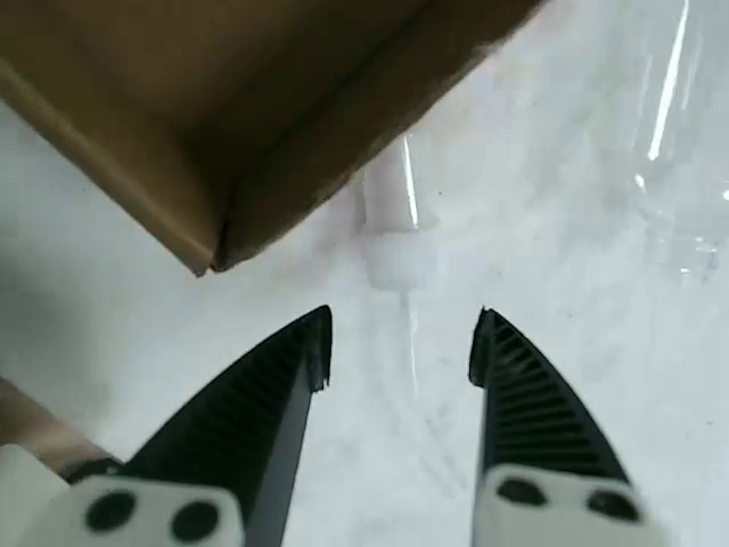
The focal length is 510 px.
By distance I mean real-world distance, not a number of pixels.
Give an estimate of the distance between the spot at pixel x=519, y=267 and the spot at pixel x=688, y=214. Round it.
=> 7 centimeters
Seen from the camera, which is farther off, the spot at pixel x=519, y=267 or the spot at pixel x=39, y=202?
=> the spot at pixel x=519, y=267
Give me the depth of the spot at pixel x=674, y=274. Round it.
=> 19 centimeters
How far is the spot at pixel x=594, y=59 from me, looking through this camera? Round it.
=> 16 centimeters
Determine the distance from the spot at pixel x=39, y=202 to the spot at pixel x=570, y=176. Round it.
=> 15 centimeters
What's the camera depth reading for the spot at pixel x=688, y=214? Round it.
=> 18 centimeters
